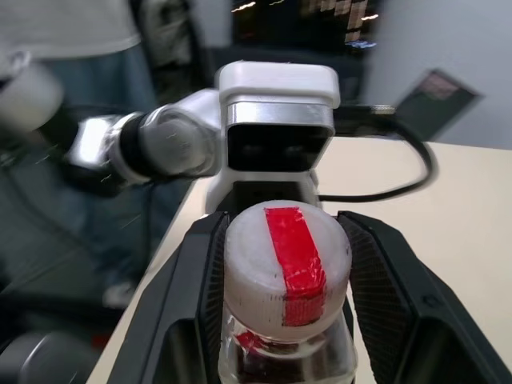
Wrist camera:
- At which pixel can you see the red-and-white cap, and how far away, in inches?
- x=286, y=271, 3 inches
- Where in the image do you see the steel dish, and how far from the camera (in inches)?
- This photo doesn't show any steel dish.
